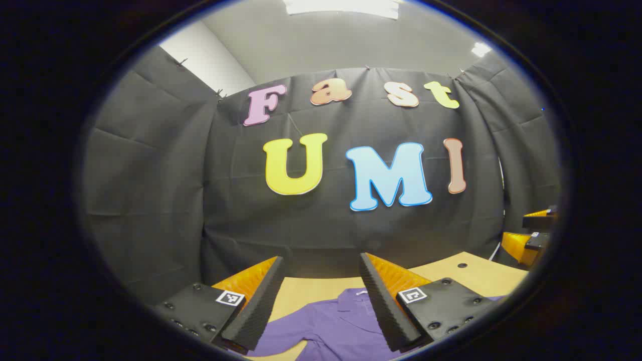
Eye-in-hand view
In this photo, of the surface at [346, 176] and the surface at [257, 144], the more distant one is the surface at [257, 144].
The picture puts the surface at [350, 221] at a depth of 70 centimeters.
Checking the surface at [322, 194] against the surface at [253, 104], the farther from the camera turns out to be the surface at [253, 104].
